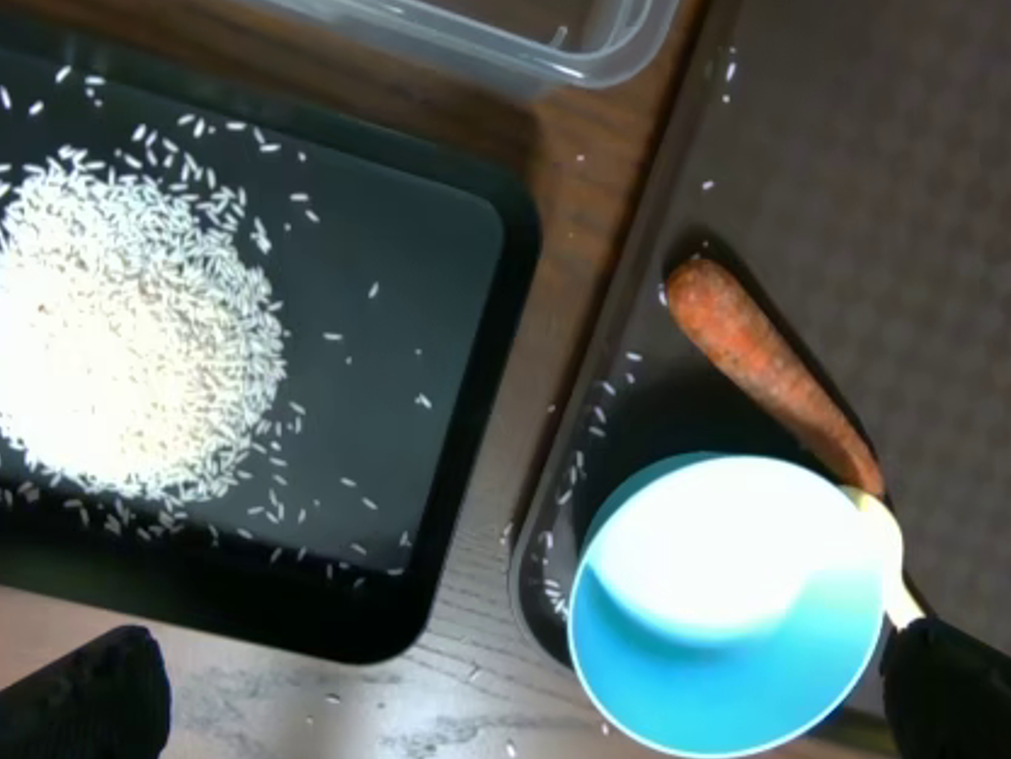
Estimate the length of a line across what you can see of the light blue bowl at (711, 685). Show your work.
True size ≈ 11.6 cm
Edge pixels: (570, 606), (881, 606)
Apparent size = 881 − 570 = 311 px
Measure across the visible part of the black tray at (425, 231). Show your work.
True size ≈ 19.6 cm
Edge pixels: (25, 586), (181, 71)
Apparent size = √((181 − 25)² + (586 − 71)²) = 538 px
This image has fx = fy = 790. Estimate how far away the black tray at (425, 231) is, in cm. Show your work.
Distance from the camera = focal length × true size / apparent size = 790 × 19.6 / 538 = 28.8 cm
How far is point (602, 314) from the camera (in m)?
0.309
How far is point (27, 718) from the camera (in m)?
0.070
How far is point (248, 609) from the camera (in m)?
0.303
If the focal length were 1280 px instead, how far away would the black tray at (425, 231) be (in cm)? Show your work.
Distance from the camera = focal length × true size / apparent size = 1280 × 19.6 / 538 = 46.6 cm
